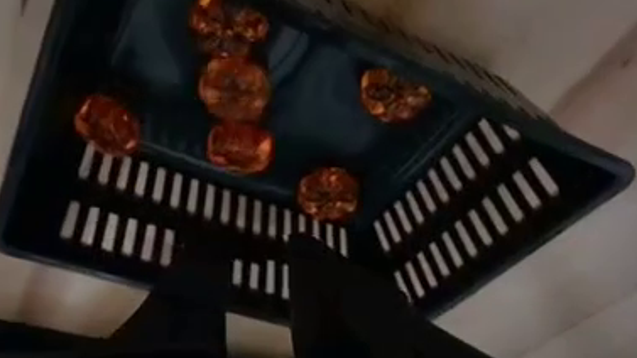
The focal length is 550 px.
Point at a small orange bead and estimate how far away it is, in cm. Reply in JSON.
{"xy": [105, 124], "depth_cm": 18.7}
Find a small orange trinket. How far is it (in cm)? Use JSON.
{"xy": [326, 186], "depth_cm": 21.7}
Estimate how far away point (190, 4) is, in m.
0.167
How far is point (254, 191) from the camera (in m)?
0.222
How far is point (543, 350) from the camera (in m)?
0.333
